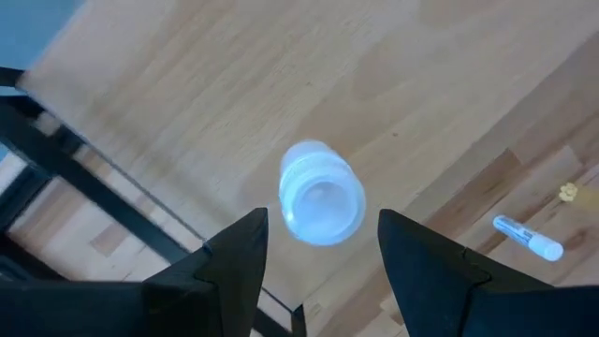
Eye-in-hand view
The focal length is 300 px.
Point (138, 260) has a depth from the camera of 336mm.
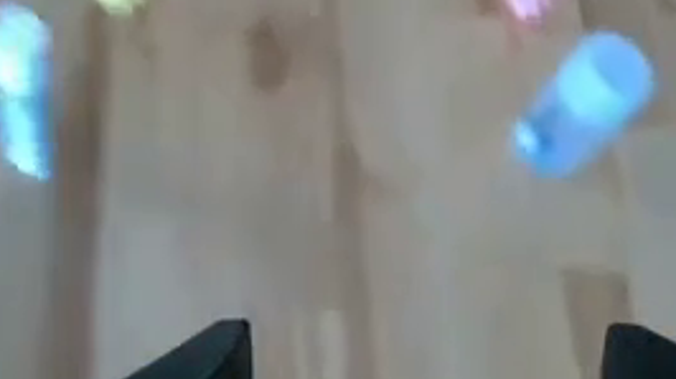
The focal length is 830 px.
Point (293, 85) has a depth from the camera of 344mm.
